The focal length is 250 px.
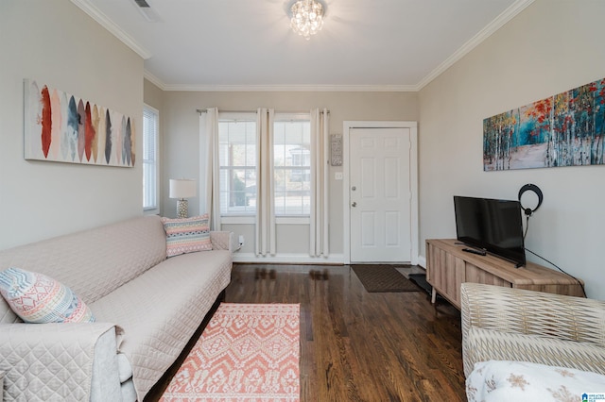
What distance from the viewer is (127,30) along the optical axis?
2398mm

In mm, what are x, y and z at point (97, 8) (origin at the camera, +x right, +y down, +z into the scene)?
(-1695, -1593, 2100)

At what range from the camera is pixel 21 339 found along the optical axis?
1.02 m

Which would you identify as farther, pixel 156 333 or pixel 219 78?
pixel 219 78

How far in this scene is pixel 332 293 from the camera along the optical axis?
2.82 m

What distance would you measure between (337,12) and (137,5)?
1.62 m

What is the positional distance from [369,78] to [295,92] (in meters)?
1.05

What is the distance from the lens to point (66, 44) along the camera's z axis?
6.19 feet

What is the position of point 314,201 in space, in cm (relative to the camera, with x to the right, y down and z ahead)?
(17, 1, 374)

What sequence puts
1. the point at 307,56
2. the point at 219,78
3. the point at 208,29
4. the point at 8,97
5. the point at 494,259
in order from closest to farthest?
the point at 8,97 < the point at 494,259 < the point at 208,29 < the point at 307,56 < the point at 219,78

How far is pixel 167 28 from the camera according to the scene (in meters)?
2.36

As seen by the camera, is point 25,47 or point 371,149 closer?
point 25,47

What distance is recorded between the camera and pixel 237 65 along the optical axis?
3062 mm

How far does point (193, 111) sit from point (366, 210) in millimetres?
2962

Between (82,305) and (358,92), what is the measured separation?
12.5ft

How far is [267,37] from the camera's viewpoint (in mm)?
2467

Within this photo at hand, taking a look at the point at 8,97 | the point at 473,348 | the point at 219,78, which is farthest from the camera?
the point at 219,78

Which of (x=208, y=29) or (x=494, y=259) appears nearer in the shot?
(x=494, y=259)

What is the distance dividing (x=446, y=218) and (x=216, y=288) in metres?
2.72

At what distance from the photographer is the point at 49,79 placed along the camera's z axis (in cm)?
175

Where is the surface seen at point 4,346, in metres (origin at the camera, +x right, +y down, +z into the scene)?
(-1.19, 0.58, 1.01)

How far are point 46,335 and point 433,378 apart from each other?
2006 mm

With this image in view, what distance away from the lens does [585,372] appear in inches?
36.5
